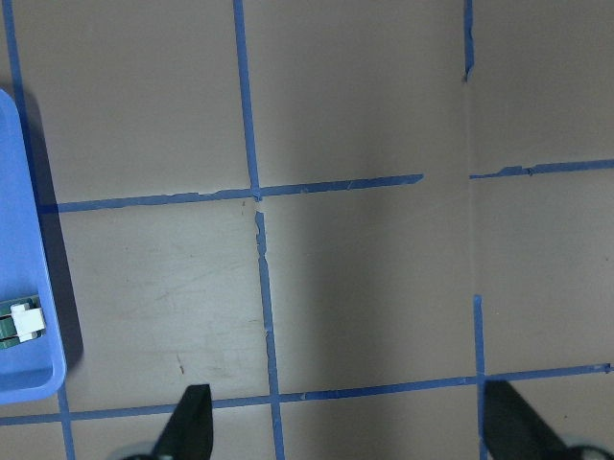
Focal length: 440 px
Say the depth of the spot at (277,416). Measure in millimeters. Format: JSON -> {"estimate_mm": 516}
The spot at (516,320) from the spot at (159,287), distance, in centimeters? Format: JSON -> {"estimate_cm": 40.8}
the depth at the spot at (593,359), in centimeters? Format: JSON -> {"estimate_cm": 52.1}
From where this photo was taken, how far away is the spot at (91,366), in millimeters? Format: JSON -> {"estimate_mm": 502}
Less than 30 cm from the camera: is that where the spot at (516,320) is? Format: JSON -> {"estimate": false}
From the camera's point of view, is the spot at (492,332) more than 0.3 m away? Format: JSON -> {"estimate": true}
